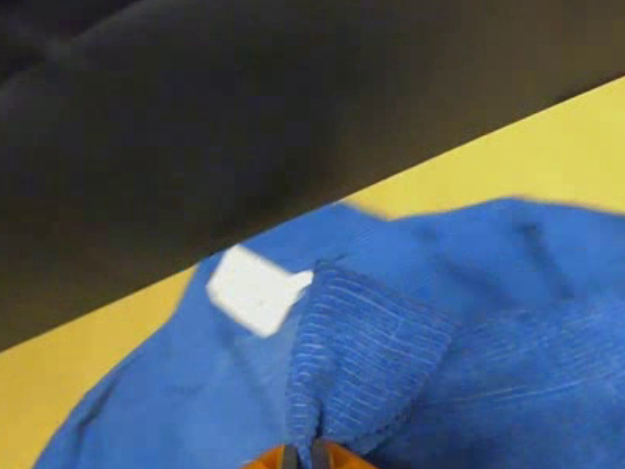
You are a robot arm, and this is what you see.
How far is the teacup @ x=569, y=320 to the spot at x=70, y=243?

Not found.

I'd like the distance from the camera to the spot at x=84, y=354.

47.2 cm.

quick q: the spot at x=156, y=38 under 20 cm from the cam? Write 1 for yes and 0 for no.

0

